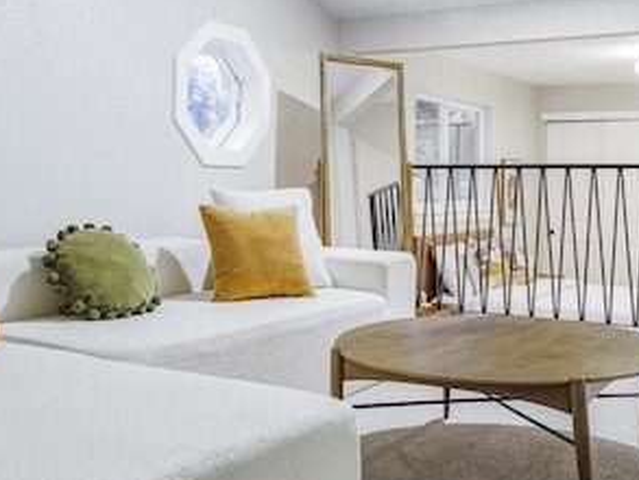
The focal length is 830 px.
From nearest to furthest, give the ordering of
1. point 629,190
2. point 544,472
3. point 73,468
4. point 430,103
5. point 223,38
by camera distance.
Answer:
point 73,468 < point 544,472 < point 223,38 < point 430,103 < point 629,190

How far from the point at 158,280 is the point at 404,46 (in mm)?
2418

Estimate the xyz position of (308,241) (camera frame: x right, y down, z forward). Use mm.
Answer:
(-49, 0, 4170)

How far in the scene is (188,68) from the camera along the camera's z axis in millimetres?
4455

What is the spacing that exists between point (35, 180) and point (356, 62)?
7.76 feet

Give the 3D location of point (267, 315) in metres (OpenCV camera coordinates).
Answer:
(-0.20, 0.29, 3.35)

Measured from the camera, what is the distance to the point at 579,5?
15.2ft

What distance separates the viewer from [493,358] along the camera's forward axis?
8.08ft

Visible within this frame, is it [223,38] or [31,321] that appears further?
[223,38]

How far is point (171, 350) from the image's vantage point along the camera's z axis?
9.30 ft

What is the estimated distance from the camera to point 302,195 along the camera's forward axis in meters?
4.51

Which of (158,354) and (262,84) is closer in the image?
(158,354)

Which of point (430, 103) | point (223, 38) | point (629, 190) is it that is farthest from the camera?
point (629, 190)

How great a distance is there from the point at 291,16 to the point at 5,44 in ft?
6.67

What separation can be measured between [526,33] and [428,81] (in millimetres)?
1933

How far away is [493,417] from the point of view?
3237 millimetres

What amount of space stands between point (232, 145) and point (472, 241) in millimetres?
3119

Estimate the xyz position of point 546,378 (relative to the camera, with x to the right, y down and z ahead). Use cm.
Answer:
(61, 37, 221)

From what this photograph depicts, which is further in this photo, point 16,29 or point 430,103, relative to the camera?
point 430,103

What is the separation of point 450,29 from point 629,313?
109 inches

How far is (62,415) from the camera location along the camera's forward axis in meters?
1.87

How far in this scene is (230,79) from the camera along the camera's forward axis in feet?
15.9

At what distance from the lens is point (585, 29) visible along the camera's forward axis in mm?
4624
